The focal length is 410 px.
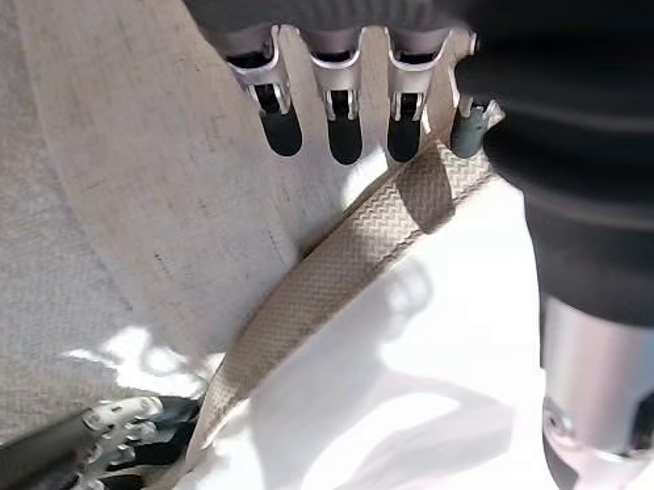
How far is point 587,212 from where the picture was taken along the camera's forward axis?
0.215ft

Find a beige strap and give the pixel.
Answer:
(343, 264)

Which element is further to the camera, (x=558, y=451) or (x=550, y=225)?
(x=558, y=451)

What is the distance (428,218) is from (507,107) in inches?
6.03

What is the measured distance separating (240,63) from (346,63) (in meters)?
0.03

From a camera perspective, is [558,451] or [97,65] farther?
[97,65]

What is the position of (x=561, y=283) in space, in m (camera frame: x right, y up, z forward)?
(0.048, -0.008, 0.082)

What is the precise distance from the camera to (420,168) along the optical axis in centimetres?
22.0

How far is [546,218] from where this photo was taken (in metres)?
0.07

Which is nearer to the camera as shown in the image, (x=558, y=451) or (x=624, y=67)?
(x=624, y=67)

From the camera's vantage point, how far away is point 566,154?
65mm

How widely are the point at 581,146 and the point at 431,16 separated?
0.04m

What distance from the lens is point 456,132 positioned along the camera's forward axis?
167 mm

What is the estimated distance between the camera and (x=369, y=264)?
229 millimetres

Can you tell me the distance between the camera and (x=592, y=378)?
0.09 meters

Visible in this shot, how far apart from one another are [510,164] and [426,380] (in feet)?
0.64

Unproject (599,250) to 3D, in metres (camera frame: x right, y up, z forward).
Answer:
(0.048, -0.001, 0.071)

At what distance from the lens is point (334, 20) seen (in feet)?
0.28
